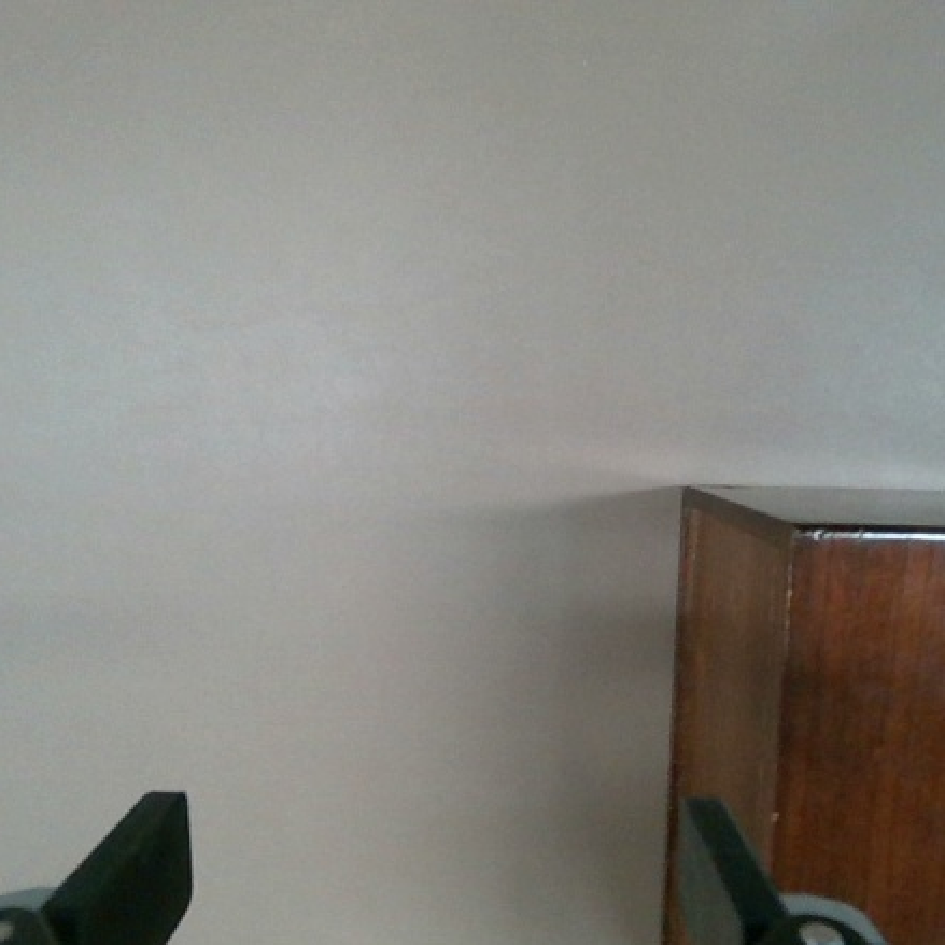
Along the gripper's pointing direction, would the box at (933, 754) lie beyond a 320 mm advance?
no
Left of the end effector or right of it, where's the box at (933, 754)?
right
